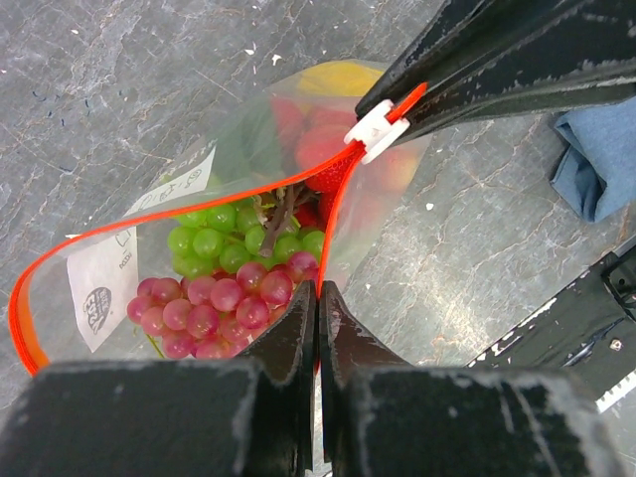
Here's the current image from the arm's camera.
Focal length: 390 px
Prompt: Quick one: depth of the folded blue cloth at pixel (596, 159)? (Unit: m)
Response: Roughly 0.336 metres.

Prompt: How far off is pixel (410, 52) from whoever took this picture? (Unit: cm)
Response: The camera is 10.0 centimetres from pixel (410, 52).

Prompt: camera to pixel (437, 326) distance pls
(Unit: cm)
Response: 38.0 centimetres or so.

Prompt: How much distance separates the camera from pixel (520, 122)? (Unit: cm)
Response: Looks like 38.1 centimetres.

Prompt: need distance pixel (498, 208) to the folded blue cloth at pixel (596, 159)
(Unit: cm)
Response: Best guess: 9.0 centimetres.

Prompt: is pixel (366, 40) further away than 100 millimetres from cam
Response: yes

